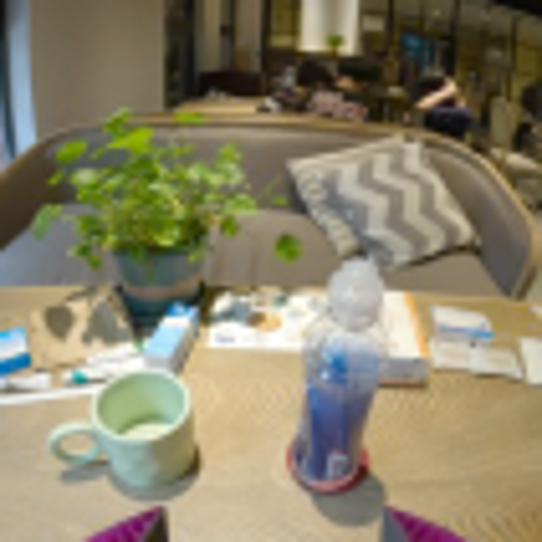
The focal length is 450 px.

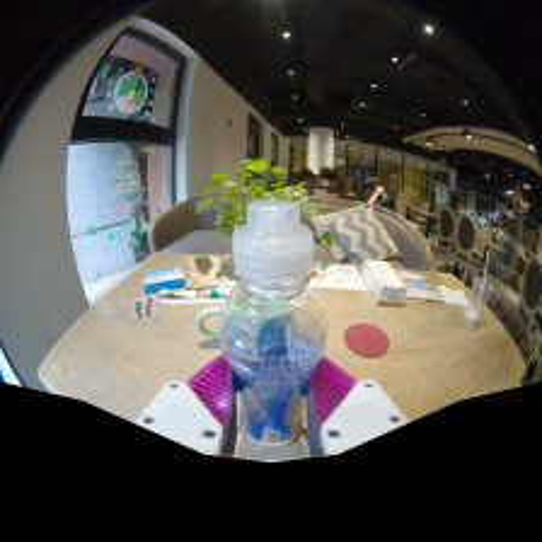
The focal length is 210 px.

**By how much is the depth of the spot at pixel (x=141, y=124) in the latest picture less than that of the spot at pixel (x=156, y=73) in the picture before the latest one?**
2160 mm

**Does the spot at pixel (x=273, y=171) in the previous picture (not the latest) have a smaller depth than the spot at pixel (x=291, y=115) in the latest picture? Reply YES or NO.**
YES

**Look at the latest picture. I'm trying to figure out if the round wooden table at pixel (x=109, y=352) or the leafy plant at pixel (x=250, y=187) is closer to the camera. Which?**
the round wooden table

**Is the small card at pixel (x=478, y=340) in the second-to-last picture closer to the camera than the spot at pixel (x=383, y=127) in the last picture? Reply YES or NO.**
YES

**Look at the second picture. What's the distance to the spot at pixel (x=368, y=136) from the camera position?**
4605 mm

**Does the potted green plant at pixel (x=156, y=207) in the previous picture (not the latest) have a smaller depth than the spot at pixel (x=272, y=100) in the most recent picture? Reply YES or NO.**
YES

